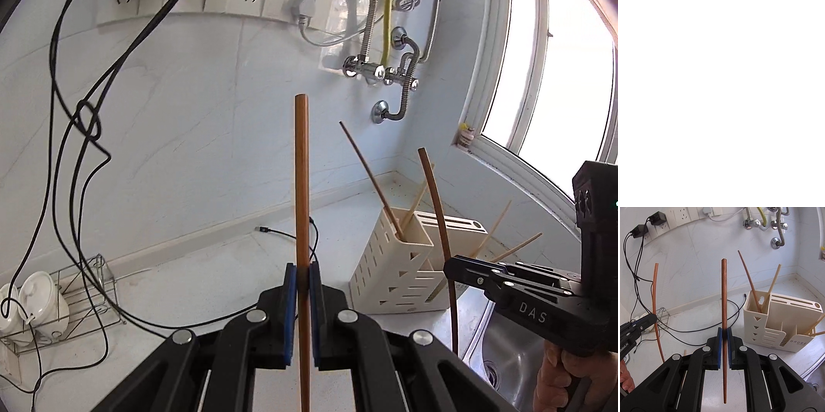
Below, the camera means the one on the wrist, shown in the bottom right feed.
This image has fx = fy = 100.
Give the depth of the spot at (715, 365) relative to the camera. In mm, please. A rough figure will do. Spell it out.
sixty-seven millimetres
Give the depth of the holder @ (779, 326) relative to the camera. In mm, please. A rough figure will do. Spell it out.
two hundred forty-four millimetres
the depth at the brown chopstick @ (724, 304) (mm)? A rough figure will do. Spell it out.
one hundred thirty-four millimetres
Assess if the spot at (776, 251) is at a larger distance from the camera than the spot at (787, 352). Yes or no?
yes
Would you say the spot at (713, 285) lies more than 300 millimetres from where the camera is? Yes or no?
yes
How far does the spot at (671, 320) lie from the point of view of this shot (mm)? A rough figure will do. Spell it out.
four hundred eighty-six millimetres
how far away is the spot at (714, 246) from the camera in this shot
In mm, please. A rough figure will do. Spell it out.
three hundred twenty-nine millimetres
Estimate the distance between the camera and the spot at (772, 243). In mm, please. A rough figure will do. Spell it out.
three hundred thirty-seven millimetres
